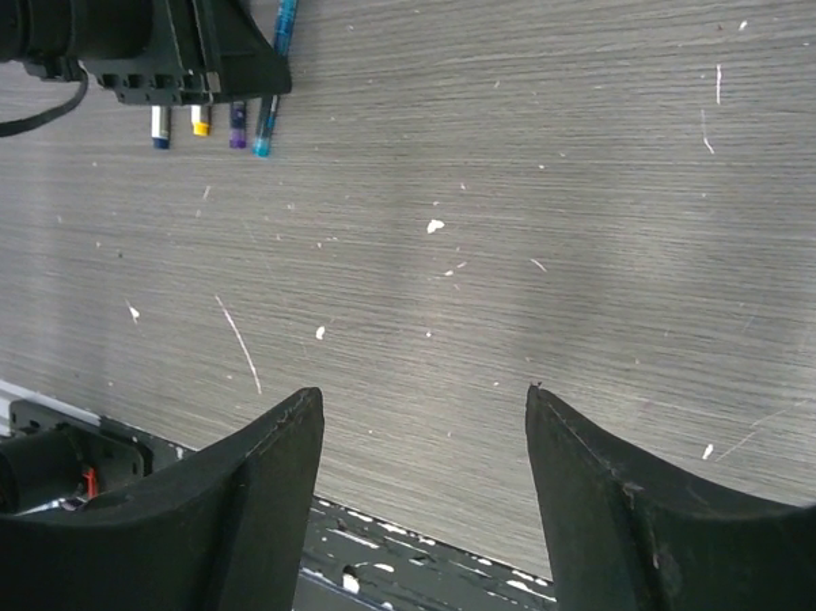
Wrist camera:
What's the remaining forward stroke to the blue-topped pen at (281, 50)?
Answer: 26.5 cm
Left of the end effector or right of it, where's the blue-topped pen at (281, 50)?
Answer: left
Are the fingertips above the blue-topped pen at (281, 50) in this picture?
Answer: no
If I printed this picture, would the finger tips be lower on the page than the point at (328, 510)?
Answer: no
